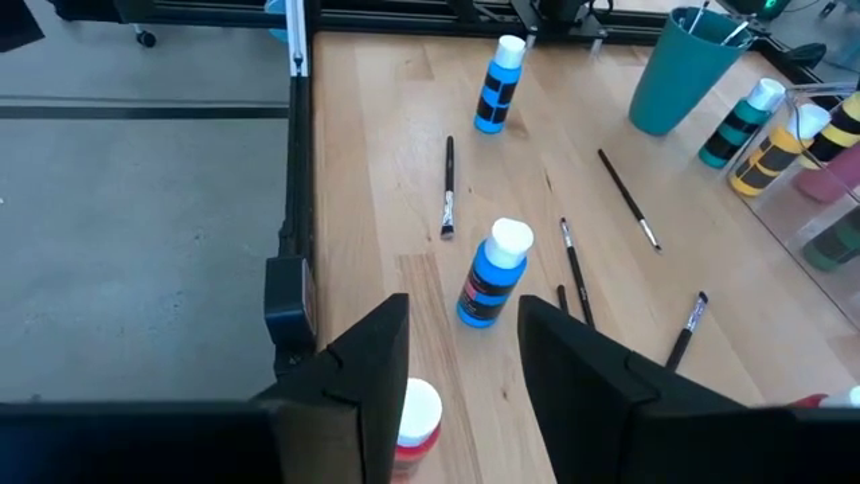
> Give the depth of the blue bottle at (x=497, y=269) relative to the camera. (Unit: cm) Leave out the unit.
28.4
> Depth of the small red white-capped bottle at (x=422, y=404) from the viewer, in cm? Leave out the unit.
20.1
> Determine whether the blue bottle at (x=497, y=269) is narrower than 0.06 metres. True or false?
true
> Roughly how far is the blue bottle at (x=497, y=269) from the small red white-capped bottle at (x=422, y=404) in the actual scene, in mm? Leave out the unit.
111
